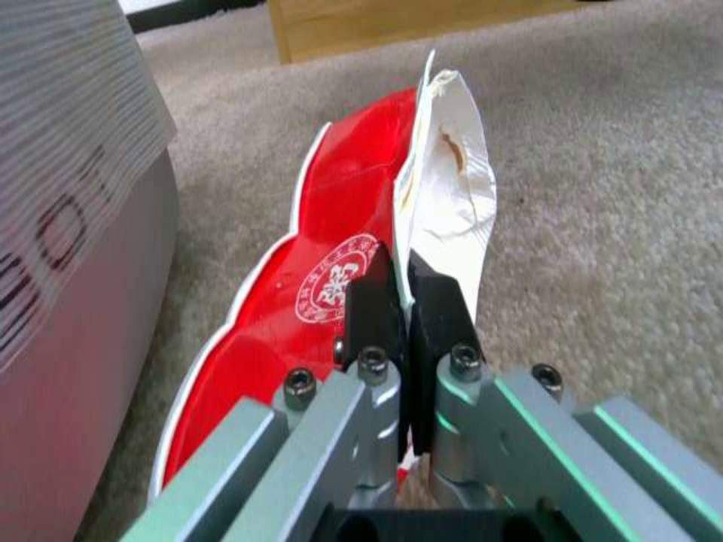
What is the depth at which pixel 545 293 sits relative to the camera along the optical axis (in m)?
0.160

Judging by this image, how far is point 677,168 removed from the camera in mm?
195

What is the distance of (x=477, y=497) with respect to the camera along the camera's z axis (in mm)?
91

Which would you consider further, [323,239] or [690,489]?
[323,239]

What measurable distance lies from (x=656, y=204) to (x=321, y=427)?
0.644ft

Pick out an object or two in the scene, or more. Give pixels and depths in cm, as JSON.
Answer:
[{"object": "cup", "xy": [330, 226], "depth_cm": 17.2}, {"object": "grey printed panel", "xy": [77, 226], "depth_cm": 11.4}]

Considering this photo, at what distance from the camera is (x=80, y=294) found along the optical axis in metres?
0.113

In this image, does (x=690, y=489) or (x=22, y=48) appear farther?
(x=22, y=48)

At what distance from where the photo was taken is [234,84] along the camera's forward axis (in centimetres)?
51.8

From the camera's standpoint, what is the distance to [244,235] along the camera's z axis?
0.826 feet

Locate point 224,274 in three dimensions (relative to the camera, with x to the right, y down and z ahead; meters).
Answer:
(-0.086, 0.002, 0.227)

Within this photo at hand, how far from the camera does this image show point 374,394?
87mm

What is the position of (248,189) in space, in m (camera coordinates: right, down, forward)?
(-0.092, -0.049, 0.294)

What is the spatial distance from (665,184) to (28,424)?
26.9 centimetres

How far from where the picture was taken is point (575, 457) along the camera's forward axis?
62 millimetres

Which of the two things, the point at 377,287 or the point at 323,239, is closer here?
the point at 377,287

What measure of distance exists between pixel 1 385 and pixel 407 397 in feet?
0.323

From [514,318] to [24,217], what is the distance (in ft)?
0.547
